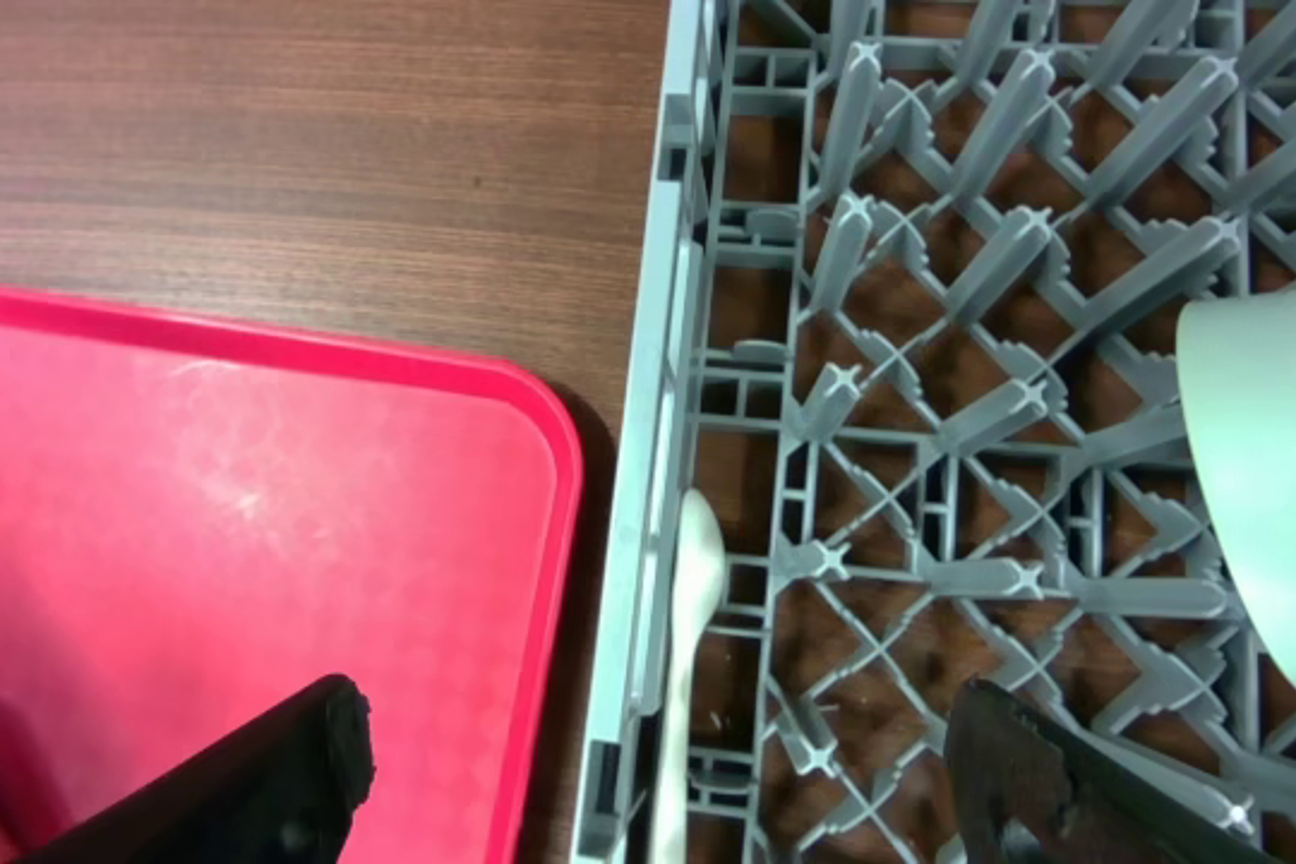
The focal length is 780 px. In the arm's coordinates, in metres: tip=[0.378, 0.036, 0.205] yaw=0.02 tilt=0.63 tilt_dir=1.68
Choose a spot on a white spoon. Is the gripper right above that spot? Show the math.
White spoon: at (694, 589)
Where the gripper would land: (688, 637)
Gap right in the picture ≈ 0.002 m
Gap up in the picture ≈ 0.016 m
Picture right, in the arm's axes = (cos(yaw), sin(yaw)) = (cos(0.02), sin(0.02)) = (1.000, 0.020)
Picture up, in the arm's axes = (-sin(yaw), cos(yaw)) = (-0.020, 1.000)
Move = gap right * picture right + gap up * picture up = 0.002 * (1.000, 0.020) + 0.016 * (-0.020, 1.000) = (0.002, 0.016) m
Target = tip + move = (0.378, 0.036) + (0.002, 0.016) = (0.380, 0.052) m
Length of the move = sqrt(0.002^2 + 0.016^2) = 0.016 m
Lined up (within 0.02 m)? 0.016 < 0.02, so yes
